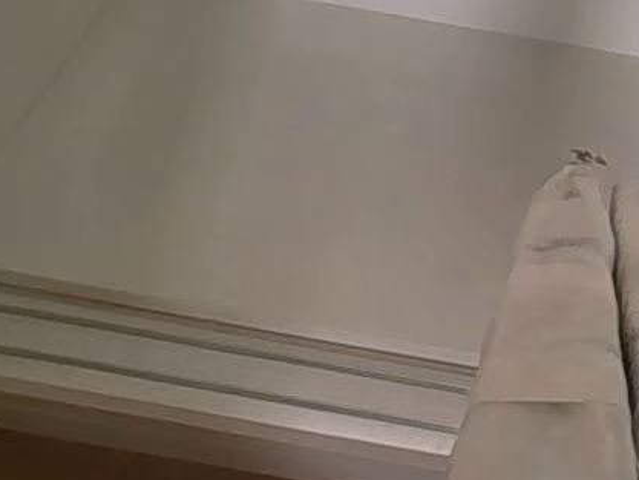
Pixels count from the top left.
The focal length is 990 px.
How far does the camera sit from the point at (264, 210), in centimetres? 96.0 centimetres.
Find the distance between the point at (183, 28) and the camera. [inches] Its depth is about 44.8 inches.
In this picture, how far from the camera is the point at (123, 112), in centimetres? It's about 105.1 centimetres away.
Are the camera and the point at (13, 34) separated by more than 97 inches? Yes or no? no
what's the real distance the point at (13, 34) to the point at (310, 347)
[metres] Approximately 0.409 metres.
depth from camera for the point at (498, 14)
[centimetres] 111.7 centimetres from the camera.
